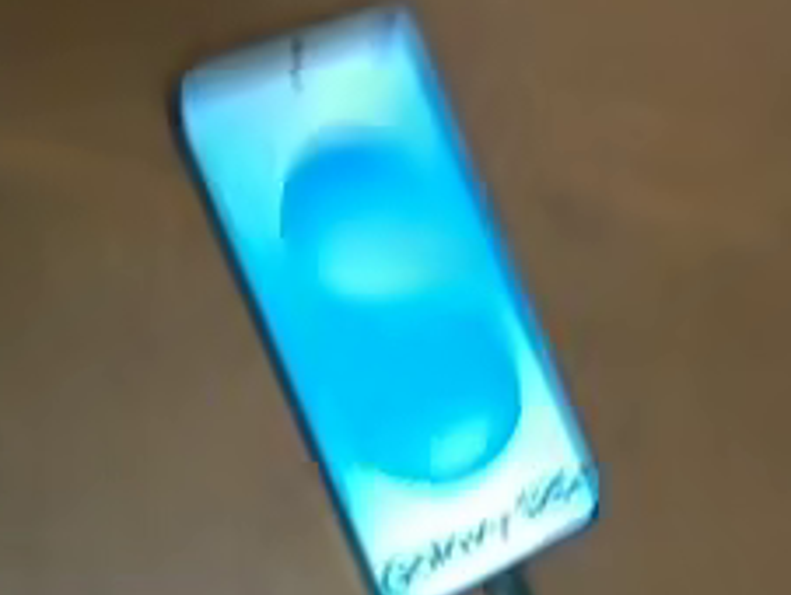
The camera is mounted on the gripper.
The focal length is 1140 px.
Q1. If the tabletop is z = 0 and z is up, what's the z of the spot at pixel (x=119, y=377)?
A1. about 0.0 inches

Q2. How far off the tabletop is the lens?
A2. about 12.1 inches

